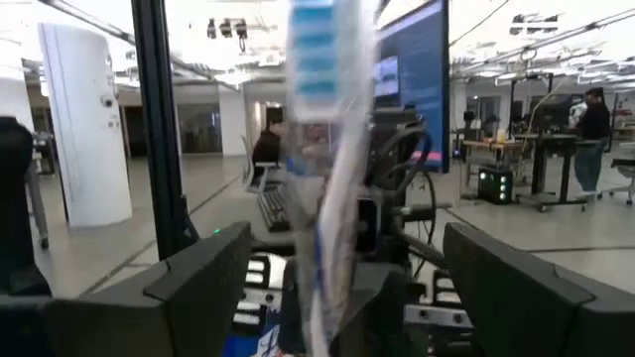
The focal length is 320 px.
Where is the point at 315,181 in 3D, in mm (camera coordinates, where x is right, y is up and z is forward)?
(-1, -1, 96)

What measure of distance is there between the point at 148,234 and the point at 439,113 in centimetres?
366.7

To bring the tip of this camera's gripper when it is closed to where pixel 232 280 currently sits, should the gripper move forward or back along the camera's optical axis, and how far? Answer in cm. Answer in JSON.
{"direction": "back", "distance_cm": 2.0}

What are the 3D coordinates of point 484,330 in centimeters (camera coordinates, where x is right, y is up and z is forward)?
(4.4, -4.0, 8.5)

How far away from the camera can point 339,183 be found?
9.6cm

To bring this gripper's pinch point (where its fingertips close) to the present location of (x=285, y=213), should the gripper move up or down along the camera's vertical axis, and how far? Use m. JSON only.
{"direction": "down", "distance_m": 0.097}

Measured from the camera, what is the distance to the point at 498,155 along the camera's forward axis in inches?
194.75

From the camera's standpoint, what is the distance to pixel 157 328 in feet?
0.183

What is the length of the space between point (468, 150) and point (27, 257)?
18.498 feet

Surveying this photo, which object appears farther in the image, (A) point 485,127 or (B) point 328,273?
(A) point 485,127

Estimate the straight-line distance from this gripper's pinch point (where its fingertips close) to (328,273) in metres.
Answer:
0.016

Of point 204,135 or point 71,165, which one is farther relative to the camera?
point 204,135

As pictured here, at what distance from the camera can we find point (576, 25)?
4.673 m

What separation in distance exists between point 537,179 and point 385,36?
15.008 ft

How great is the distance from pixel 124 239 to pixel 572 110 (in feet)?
18.448

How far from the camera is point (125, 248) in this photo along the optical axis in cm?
323.8

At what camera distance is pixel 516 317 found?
0.073 metres

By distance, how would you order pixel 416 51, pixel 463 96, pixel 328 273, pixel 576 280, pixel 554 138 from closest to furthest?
1. pixel 576 280
2. pixel 328 273
3. pixel 416 51
4. pixel 554 138
5. pixel 463 96

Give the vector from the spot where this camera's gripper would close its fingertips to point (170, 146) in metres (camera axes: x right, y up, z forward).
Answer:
(-0.232, 0.069, 0.374)

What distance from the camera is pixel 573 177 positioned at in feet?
14.957

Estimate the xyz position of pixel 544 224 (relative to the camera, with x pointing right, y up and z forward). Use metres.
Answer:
(2.612, -0.516, 3.675)

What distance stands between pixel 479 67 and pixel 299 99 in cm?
586.8

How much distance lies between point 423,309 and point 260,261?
12.2 cm

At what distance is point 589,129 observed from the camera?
4018 millimetres

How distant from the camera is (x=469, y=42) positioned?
4920 millimetres

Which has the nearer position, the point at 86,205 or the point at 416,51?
the point at 416,51

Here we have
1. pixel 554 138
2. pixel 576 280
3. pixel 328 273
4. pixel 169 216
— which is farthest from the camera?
pixel 554 138
